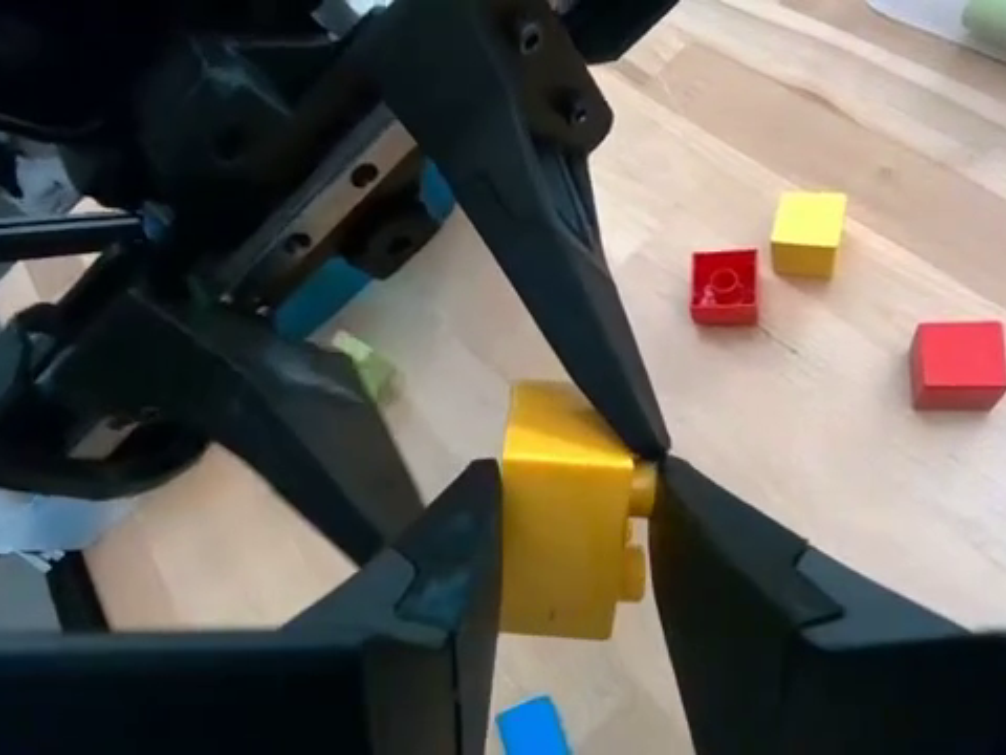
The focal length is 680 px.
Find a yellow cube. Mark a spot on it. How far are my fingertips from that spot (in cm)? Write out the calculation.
Where the fingertips would meet: pixel (583, 494), depth ≈ 10.9 cm
Yellow cube: pixel (810, 212), depth ≈ 32.3 cm
Forward = object depth − fingertip depth = 32.3 − 10.9 = 21.4 cm
Right of the fingertips ≈ 12.9 cm
Down from the fingertips ≈ -9.7 cm
Distance = √(forward² + right² + down²) = √(21.4² + 12.9² + (-9.7)²) = 26.8 cm
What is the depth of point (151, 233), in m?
0.133
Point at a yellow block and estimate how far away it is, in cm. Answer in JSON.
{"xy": [577, 485], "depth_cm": 9.8}
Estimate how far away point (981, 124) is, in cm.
34.0
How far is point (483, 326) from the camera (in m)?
0.404
